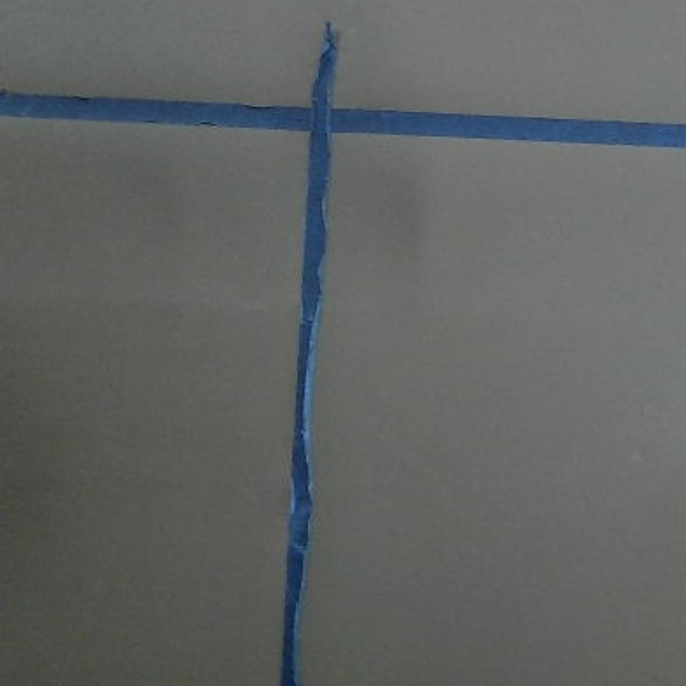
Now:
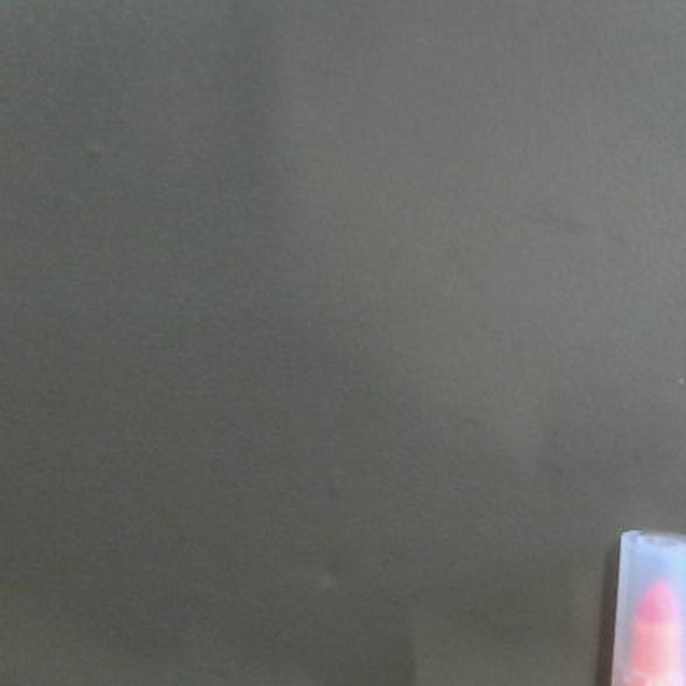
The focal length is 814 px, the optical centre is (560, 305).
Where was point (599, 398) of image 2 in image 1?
out of view
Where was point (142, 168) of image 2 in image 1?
[556, 247]
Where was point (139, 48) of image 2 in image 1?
[556, 185]
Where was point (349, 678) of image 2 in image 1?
[646, 503]
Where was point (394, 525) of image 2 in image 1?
[672, 433]
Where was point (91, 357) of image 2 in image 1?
[527, 340]
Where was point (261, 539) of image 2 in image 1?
[607, 434]
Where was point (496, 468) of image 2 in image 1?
out of view
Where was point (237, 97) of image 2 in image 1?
[605, 214]
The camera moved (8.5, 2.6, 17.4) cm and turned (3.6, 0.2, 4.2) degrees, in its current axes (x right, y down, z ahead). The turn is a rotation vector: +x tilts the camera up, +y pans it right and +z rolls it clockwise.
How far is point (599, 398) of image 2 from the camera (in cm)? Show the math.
In image 1: out of view, so can't triangulate
Depth: about 17.0 cm
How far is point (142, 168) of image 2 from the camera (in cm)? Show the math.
In image 1: (556, 247)
Lens distortion: small
Without the rotation = (556, 247) rotated by (-3.6, -0.2, -4.2) degrees = (551, 299)
Parallax in x = 551 - 142 = 409 px
Pixels from centre = 551 - 560 = -9 px
Depth = (focal length * move right - pixels from centre * move ahead) / parallax = (814 * 8.5 - (-9) * 17.4) / 409 = (6919 - (-156.6)) / 409 = 7075.6 / 409 = 17.3 cm
